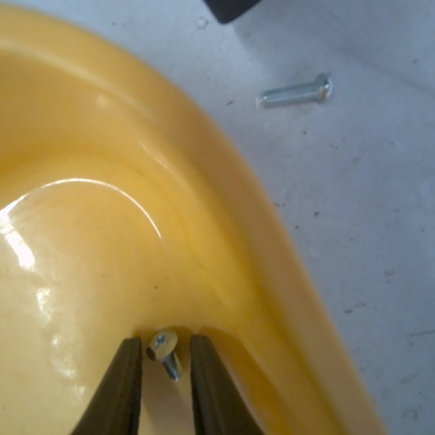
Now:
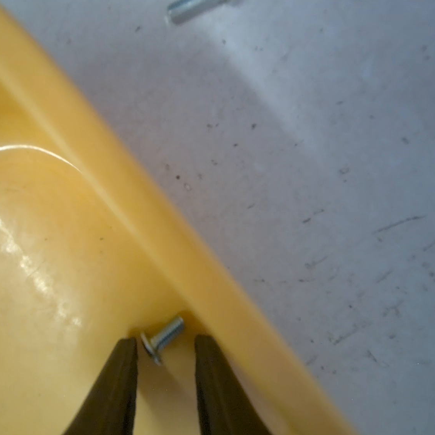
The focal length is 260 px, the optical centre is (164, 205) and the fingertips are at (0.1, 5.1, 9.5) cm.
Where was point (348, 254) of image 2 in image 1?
[380, 351]
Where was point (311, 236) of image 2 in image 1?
[350, 326]
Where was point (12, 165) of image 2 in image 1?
[87, 200]
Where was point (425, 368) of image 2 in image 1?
out of view
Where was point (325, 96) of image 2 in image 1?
[385, 202]
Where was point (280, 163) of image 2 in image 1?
[333, 252]
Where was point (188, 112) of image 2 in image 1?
[259, 187]
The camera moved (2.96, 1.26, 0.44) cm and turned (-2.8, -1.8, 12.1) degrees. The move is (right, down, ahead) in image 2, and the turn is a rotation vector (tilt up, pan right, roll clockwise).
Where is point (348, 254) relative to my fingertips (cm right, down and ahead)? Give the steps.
Match in image 1: (380, 351)
Lens distortion: small
Without the rotation = (380, 351) rotated by (2.8, 1.8, -12.1) degrees = (414, 290)
Parallax in x = 414 − 348 = 66 px
Pixels from centre = 414 − 164 = 250 px
Depth = (focal length × move right − pixels from centre × move ahead) ÷ parallax = (260 × 2.96 − 250 × 0.44) ÷ 66 = (769.6 − 110) ÷ 66 = 659.6 ÷ 66 = 10.0 cm
Right of the camera = (x − centre x) × depth ÷ focal length = (348 − 164) × 10.0 ÷ 260 = 7.1 cm
Down from the camera = (y − centre y) × depth ÷ focal length = (254 − 205) × 10.0 ÷ 260 = 1.9 cm
Offset = (right, down, depth) − fingertips = (7.1, 1.9, 10.0) − (0.1, 5.1, 9.5) = (7.0, -3.2, 0.5) cm
Between the fingers? no
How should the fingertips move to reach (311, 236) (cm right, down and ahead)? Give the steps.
Match in image 1: (350, 326)
Lens distortion: small
Without the rotation = (350, 326) rotated by (2.8, 1.8, -12.1) degrees = (379, 271)
Parallax in x = 379 − 311 = 68 px
Pixels from centre = 379 − 164 = 215 px
Depth = (focal length × move right − pixels from centre × move ahead) ÷ parallax = (260 × 2.96 − 215 × 0.44) ÷ 68 = (769.6 − 94.6) ÷ 68 = 675 ÷ 68 = 9.9 cm
Right of the camera = (x − centre x) × depth ÷ focal length = (311 − 164) × 9.9 ÷ 260 = 5.6 cm
Down from the camera = (y − centre y) × depth ÷ focal length = (236 − 205) × 9.9 ÷ 260 = 1.2 cm
Offset = (right, down, depth) − fingertips = (5.6, 1.2, 9.9) − (0.1, 5.1, 9.5) = (5.5, -3.9, 0.4) cm
Between the fingers? no
